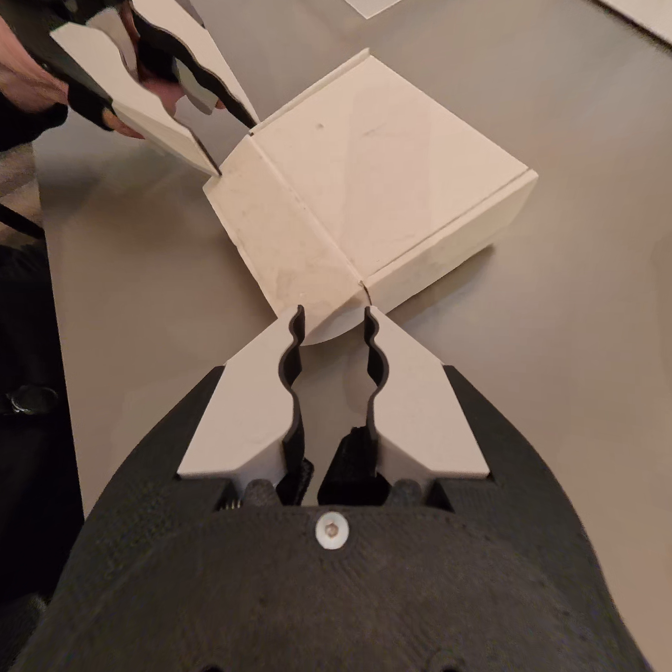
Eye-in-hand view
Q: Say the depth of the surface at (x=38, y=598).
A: Roughly 0.187 meters from the viewpoint.
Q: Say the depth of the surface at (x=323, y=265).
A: Roughly 0.158 meters from the viewpoint.
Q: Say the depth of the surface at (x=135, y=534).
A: Roughly 0.052 meters from the viewpoint.
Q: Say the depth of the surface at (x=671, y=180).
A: Roughly 0.188 meters from the viewpoint.
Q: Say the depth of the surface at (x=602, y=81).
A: Roughly 0.222 meters from the viewpoint.
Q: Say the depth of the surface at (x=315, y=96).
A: Roughly 0.196 meters from the viewpoint.
